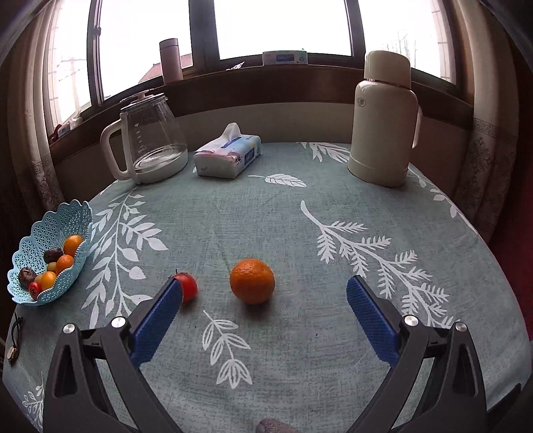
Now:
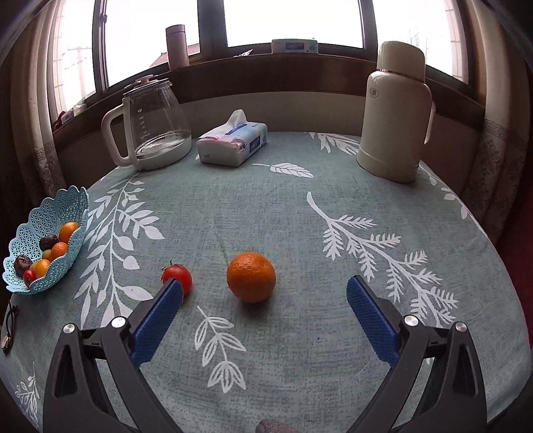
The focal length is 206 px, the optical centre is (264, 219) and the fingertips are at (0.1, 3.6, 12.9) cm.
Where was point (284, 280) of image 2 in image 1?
[283, 283]
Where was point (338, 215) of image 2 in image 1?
[331, 221]
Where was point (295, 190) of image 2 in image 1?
[289, 199]
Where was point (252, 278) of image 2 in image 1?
[253, 282]
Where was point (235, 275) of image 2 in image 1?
[237, 280]
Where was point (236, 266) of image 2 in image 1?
[238, 272]
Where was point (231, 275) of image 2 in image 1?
[233, 280]
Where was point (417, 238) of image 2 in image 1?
[407, 239]
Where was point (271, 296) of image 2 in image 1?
[271, 299]
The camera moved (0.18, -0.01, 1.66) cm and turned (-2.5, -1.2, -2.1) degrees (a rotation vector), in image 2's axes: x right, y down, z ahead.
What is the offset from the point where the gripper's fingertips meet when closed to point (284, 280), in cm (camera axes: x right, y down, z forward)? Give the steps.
Same point in image 1: (283, 283)
Lens distortion: small
Corrected for the turn = (283, 283) rotated by (2.5, 1.2, 2.1) degrees = (285, 274)
Disparity in y = 274 - 280 = -6 px, too small to triangulate
Depth ≈ 17.4 cm
Right of the camera ≈ 1.8 cm
Down from the camera ≈ 5.3 cm
Offset = (right, down, depth) - fingertips = (1.8, 5.3, 17.4) - (0.1, 3.6, 12.9) = (1.7, 1.7, 4.5) cm
Would closing now pinch that exact spot? no
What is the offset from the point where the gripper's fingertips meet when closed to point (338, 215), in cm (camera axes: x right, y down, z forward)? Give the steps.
Same point in image 1: (331, 221)
Lens distortion: small
Corrected for the turn = (331, 221) rotated by (2.5, 1.2, 2.1) degrees = (336, 215)
Disparity in x = 336 - 338 = -2 px, too small to triangulate
Depth ≈ 23.2 cm
Right of the camera ≈ 8.8 cm
Down from the camera ≈ -0.5 cm
Offset = (right, down, depth) - fingertips = (8.8, -0.5, 23.2) - (0.1, 3.6, 12.9) = (8.7, -4.1, 10.3) cm
Would closing now pinch that exact spot? no
